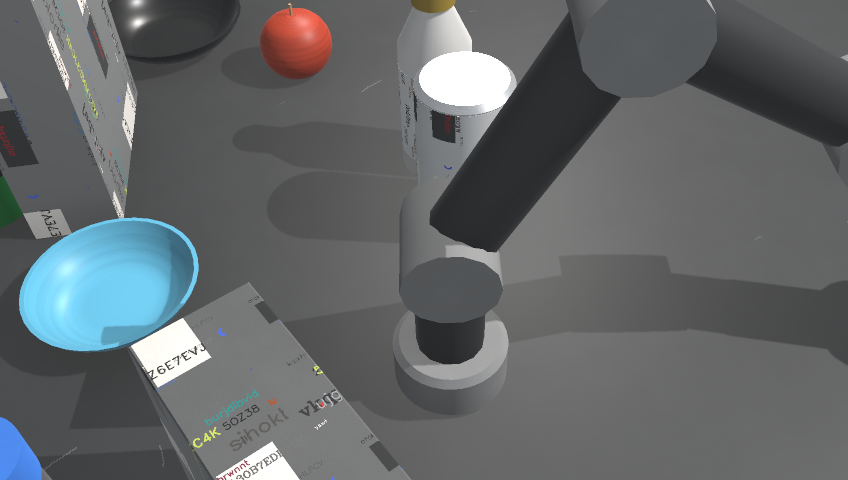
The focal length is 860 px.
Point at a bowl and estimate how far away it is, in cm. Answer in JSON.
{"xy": [109, 285], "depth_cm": 59.1}
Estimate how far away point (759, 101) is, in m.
0.39
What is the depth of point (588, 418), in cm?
51.2
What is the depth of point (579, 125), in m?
0.37
